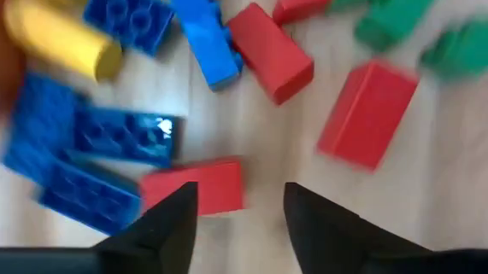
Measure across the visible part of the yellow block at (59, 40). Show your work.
True size ~ 2.9 cm
Edge pixels: (50, 60), (71, 17)
Size in pixels = sqrt((71 - 50)**2 + (60 - 17)**2) = 48 px
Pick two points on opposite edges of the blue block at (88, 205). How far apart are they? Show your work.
True size ~ 3.4 cm
Edge pixels: (82, 222), (101, 176)
Size in pixels = sqrt((101 - 82)**2 + (222 - 176)**2) = 50 px
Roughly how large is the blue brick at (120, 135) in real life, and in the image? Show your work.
True size ~ 6.5 cm
Edge pixels: (74, 130), (175, 142)
Size in pixels = sqrt((175 - 74)**2 + (142 - 130)**2) = 102 px
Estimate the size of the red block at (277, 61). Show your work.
True size ~ 6.2 cm
Edge pixels: (239, 13), (299, 90)
Size in pixels = sqrt((299 - 239)**2 + (90 - 13)**2) = 98 px
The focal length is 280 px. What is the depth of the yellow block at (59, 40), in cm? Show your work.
Depth = focal length * true size / size in pixels = 280 * 2.9 / 48 = 16.9 cm
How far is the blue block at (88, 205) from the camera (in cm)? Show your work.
Depth = focal length * true size / size in pixels = 280 * 3.4 / 50 = 19.0 cm
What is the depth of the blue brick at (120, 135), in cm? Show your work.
Depth = focal length * true size / size in pixels = 280 * 6.5 / 102 = 17.8 cm
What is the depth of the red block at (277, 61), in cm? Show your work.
Depth = focal length * true size / size in pixels = 280 * 6.2 / 98 = 17.7 cm
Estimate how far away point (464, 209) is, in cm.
18.6
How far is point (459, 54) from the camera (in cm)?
15.2
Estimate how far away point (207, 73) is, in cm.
15.7
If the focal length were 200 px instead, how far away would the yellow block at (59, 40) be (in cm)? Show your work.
Depth = focal length * true size / size in pixels = 200 * 2.9 / 48 = 12.1 cm
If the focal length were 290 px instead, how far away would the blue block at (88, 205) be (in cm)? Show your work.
Depth = focal length * true size / size in pixels = 290 * 3.4 / 50 = 19.7 cm
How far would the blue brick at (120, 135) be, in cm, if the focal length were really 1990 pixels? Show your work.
Depth = focal length * true size / size in pixels = 1990 * 6.5 / 102 = 126.8 cm
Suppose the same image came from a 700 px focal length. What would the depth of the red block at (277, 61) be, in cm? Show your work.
Depth = focal length * true size / size in pixels = 700 * 6.2 / 98 = 44.3 cm
